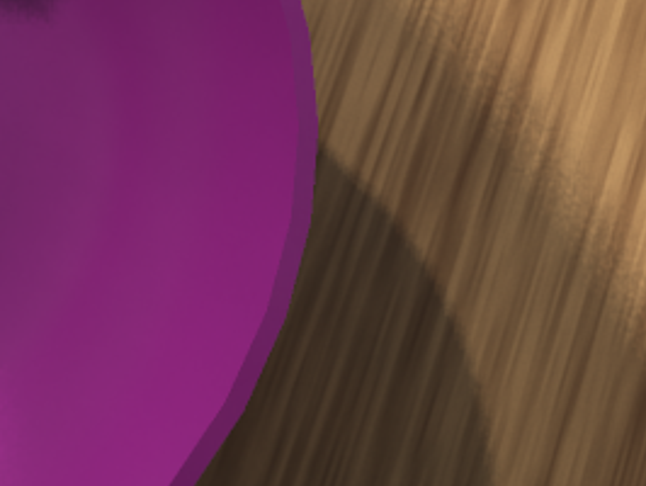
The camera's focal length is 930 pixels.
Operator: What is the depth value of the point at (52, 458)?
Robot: 15.5 centimeters
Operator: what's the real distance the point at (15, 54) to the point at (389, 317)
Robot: 8.2 centimeters
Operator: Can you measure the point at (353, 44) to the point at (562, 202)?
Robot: 5.2 centimeters
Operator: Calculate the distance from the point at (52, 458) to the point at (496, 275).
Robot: 8.4 centimeters
